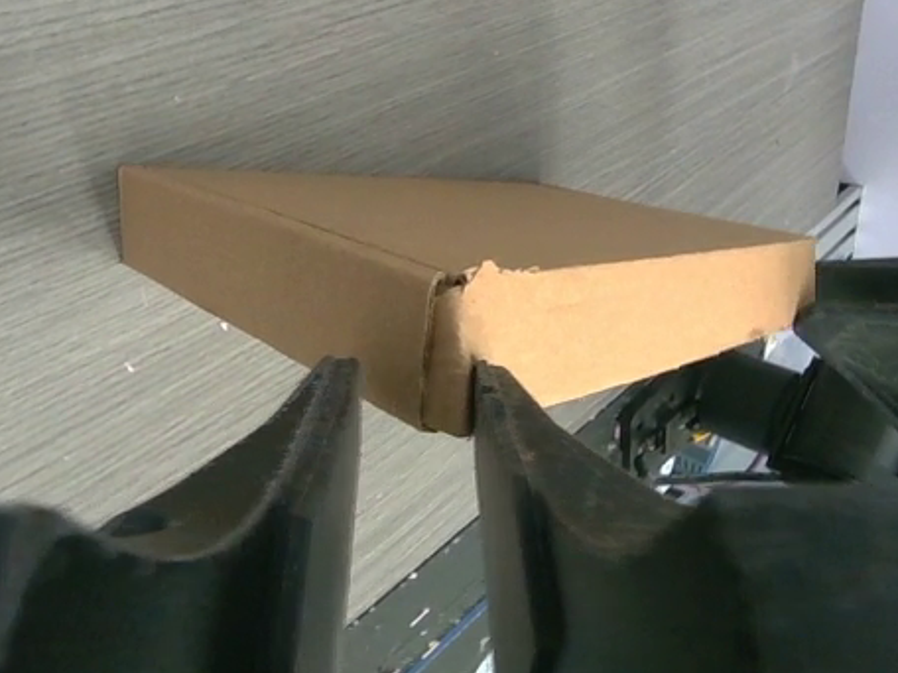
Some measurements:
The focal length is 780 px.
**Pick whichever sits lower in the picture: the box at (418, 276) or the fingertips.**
the fingertips

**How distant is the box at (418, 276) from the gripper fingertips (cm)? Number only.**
2.0

